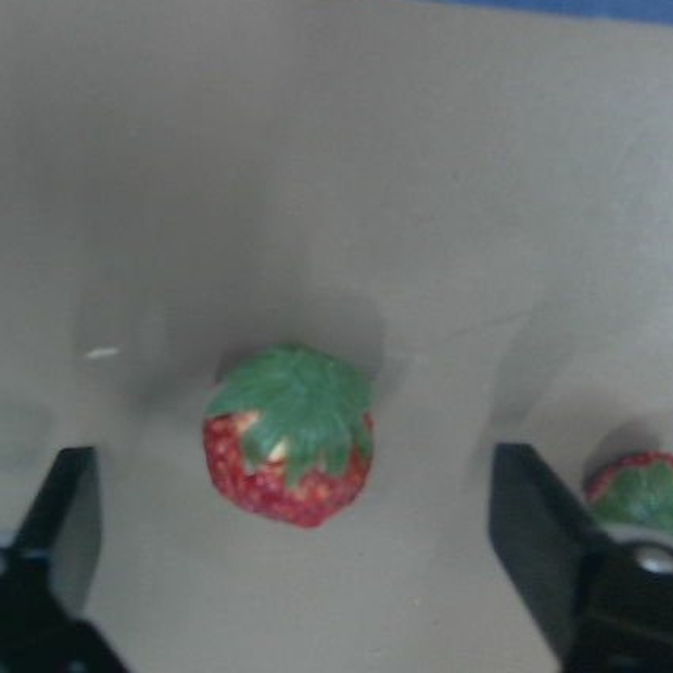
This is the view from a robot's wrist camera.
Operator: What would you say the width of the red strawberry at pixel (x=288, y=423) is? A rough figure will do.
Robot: 32 millimeters
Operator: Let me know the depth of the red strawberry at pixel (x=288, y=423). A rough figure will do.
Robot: 134 millimeters
